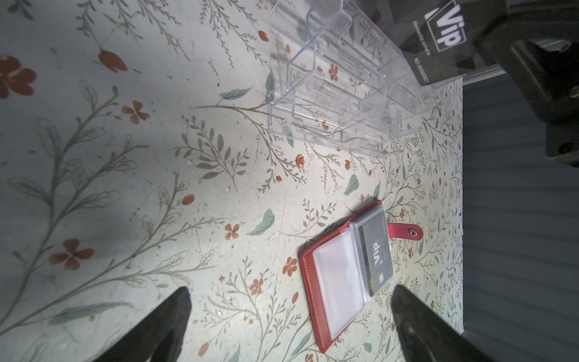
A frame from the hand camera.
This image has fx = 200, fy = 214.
Give me the range from the camera to point (213, 152). I need it in inches. A rough figure will do.
Point (213, 152) sits about 6 in away.
Give me the range from the camera to point (79, 327). I need it in inches. A rough figure will do.
Point (79, 327) sits about 4 in away.
Give me the range from the camera to point (314, 217). I need it in inches. A rough figure will do.
Point (314, 217) sits about 8 in away.
Give me the range from the camera to point (343, 162). I need it in inches. A rough figure will do.
Point (343, 162) sits about 9 in away.
Give me the range from the camera to point (317, 56). I need it in inches. A rough figure will do.
Point (317, 56) sits about 8 in away.
